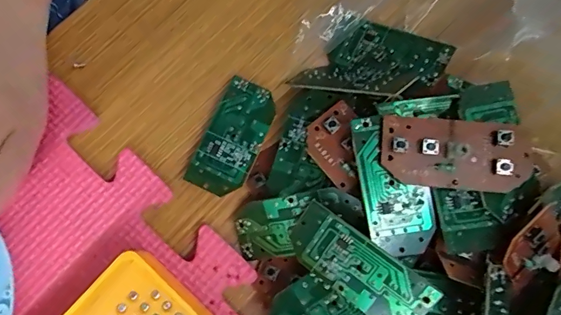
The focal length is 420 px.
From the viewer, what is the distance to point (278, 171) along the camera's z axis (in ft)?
0.689

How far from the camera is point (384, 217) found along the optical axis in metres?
0.190

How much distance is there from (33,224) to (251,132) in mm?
115

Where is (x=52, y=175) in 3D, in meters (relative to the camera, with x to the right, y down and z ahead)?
(-0.113, 0.009, 0.198)

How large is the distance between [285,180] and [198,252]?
0.054m

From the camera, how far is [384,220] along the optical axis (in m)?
0.190

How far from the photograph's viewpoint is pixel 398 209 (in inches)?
7.47

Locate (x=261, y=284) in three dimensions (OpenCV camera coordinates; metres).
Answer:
(-0.010, 0.061, 0.207)

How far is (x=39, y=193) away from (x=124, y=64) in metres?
0.083

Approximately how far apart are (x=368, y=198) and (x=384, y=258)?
0.084 ft

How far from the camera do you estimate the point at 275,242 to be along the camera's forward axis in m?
0.207

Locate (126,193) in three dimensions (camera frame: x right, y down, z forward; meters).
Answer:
(-0.076, 0.018, 0.202)

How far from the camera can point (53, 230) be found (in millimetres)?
194

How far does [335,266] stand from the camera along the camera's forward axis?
19.0 centimetres

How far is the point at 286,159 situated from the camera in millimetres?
209

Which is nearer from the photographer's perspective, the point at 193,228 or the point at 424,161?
the point at 424,161

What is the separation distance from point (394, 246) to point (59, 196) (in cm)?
15.7

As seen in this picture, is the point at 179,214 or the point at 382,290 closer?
the point at 382,290

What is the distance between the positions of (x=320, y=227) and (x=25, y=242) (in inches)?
5.48

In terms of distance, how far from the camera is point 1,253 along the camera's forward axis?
0.173 meters
